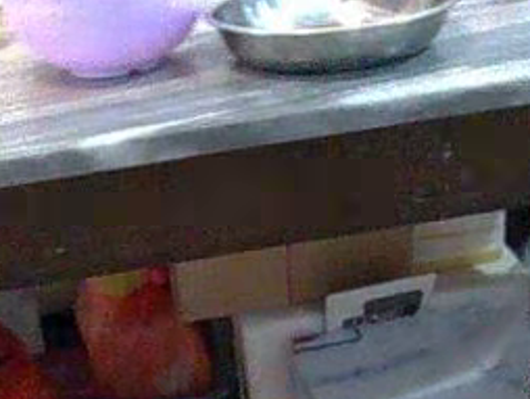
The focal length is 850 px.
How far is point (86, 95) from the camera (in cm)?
51.9
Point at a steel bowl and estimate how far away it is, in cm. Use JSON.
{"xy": [326, 34], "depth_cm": 46.6}
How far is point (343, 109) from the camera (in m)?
0.449
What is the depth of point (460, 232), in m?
1.108
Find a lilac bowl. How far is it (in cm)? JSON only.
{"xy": [99, 13], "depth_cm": 49.4}
